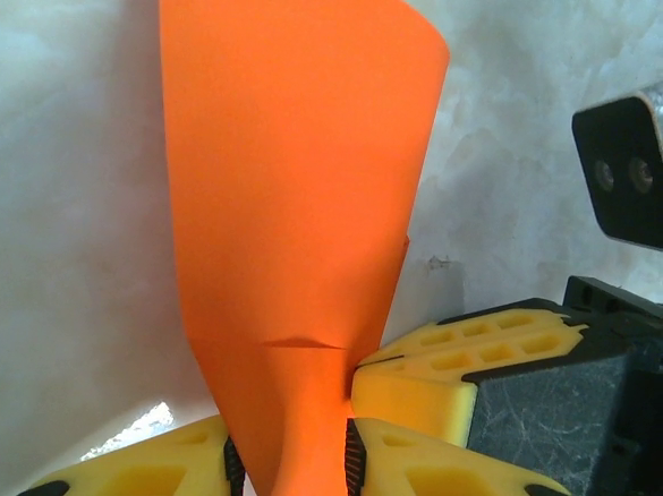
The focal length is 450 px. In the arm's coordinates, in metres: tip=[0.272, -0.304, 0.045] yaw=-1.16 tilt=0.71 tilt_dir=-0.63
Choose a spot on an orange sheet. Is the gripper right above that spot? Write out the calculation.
Orange sheet: pixel (302, 101)
Going straight down, the gripper lands at: (262, 416)
Gap right in the image ≈ 0.015 m
Gap up in the image ≈ 0.075 m
Image right, in the arm's axes = (cos(yaw), sin(yaw)) = (cos(-1.16), sin(-1.16)) = (0.399, -0.917)
Image up, in the arm's axes = (-sin(yaw), cos(yaw)) = (0.917, 0.399)
Move = gap right · image right + gap up · image up = 0.015 · (0.399, -0.917) + 0.075 · (0.917, 0.399) = (0.075, 0.016) m
Target = tip + move = (0.272, -0.304) + (0.075, 0.016) = (0.347, -0.288) m
Distance to move = √(0.075² + 0.016²) = 0.077 m
Lined up (within 0.02 m)? 0.077 ≥ 0.02, so no
